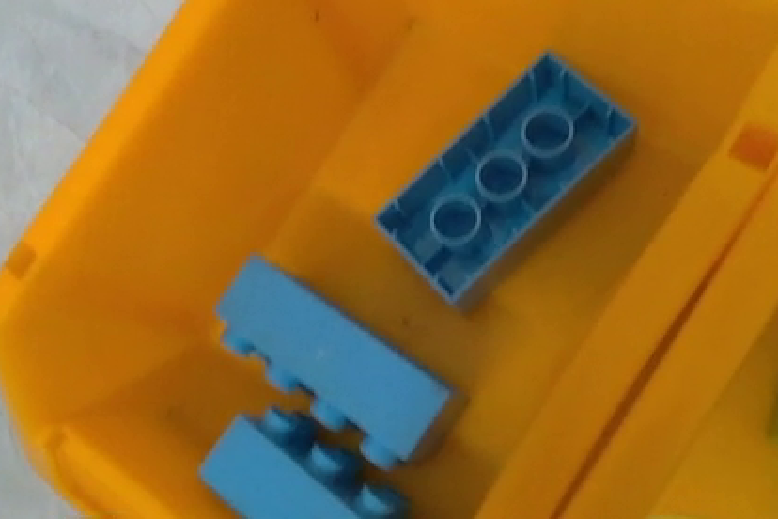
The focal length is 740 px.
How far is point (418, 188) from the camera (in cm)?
19.0
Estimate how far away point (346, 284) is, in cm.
21.6
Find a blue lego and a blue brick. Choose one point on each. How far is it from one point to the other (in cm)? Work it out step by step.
Blue lego: pixel (551, 134), depth: about 18.9 cm
Blue brick: pixel (318, 350), depth: about 18.0 cm
Gap across the image: about 8.0 cm
Depth gap = 18.9 - 18.0 = 0.9 cm
Distance = sqrt(gap across the image^2 + depth gap^2) = sqrt(8.0^2 + 0.9^2) = 8.1 cm
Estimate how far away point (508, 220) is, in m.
0.189
